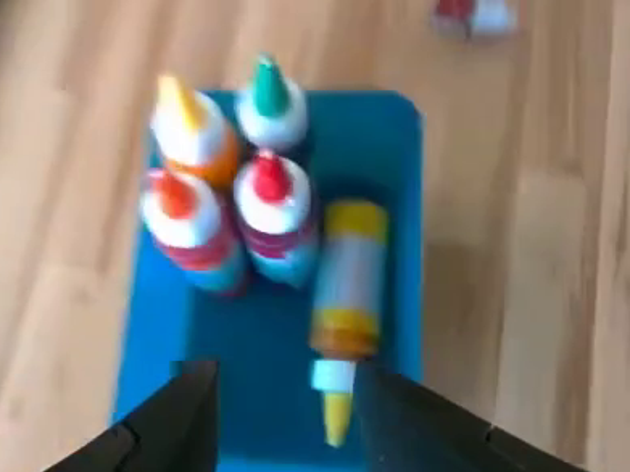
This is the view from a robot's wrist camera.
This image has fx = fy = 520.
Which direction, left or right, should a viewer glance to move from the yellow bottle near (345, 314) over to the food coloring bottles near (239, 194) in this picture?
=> Left
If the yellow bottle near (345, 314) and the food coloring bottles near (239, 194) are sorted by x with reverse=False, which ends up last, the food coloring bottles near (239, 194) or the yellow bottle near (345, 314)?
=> The yellow bottle
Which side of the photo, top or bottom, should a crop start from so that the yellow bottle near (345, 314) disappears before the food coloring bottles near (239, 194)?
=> Bottom
